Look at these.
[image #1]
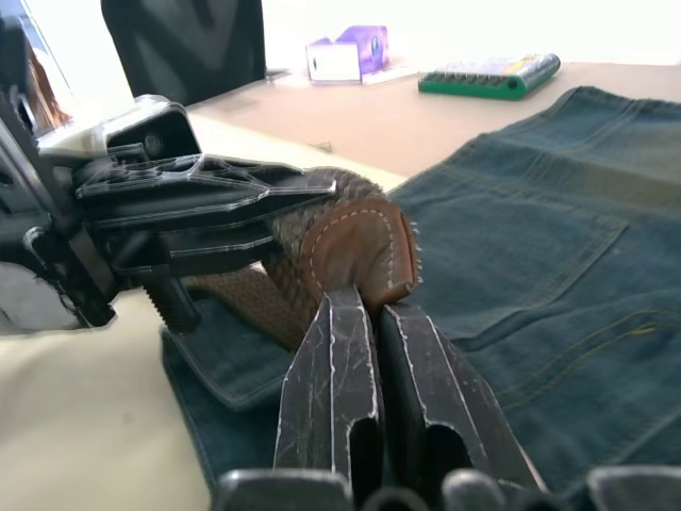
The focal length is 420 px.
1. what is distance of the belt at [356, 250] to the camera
Approx. 10.6 cm
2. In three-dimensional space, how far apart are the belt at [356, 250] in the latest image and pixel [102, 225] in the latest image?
Approx. 7.6 cm
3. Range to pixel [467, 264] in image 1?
Approx. 25.0 cm
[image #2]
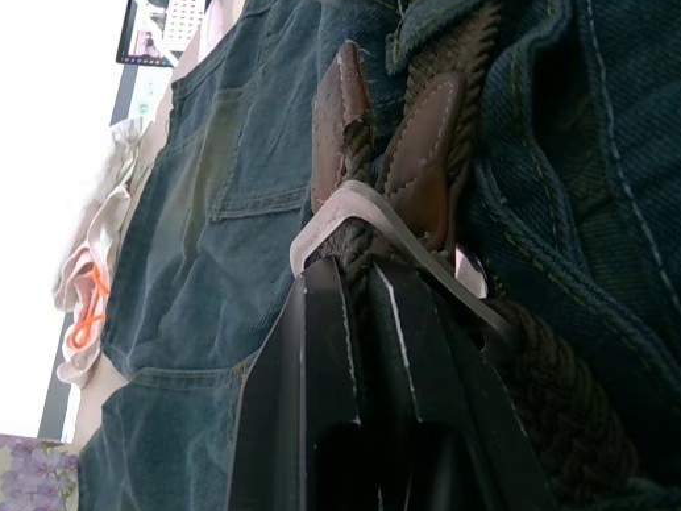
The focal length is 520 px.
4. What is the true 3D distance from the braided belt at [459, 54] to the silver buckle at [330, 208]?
Approx. 4.6 cm
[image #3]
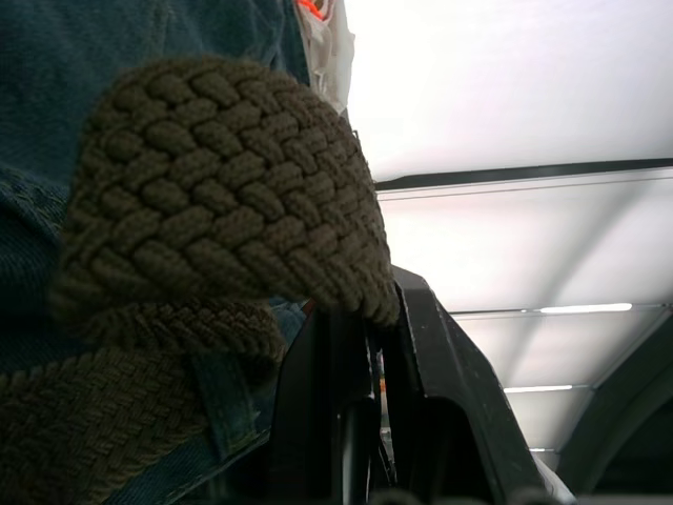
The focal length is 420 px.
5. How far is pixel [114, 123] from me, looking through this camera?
Approx. 6.2 cm
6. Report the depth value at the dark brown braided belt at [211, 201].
Approx. 5.9 cm
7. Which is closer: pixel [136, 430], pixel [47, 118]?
Pixel [136, 430]
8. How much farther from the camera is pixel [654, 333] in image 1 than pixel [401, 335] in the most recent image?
11.2 cm
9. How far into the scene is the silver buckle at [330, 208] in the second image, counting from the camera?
Approx. 10.6 cm
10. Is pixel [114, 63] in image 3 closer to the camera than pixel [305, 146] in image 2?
Yes
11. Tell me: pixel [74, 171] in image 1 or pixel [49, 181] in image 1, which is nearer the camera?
Pixel [49, 181] in image 1
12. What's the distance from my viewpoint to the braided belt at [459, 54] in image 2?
Approx. 11.5 cm
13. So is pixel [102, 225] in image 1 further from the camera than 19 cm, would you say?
No
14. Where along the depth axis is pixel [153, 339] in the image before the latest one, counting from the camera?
Approx. 31.7 cm
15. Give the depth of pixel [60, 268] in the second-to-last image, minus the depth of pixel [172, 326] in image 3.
53.0 cm
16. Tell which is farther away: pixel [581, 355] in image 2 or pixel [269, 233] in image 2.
Pixel [269, 233] in image 2
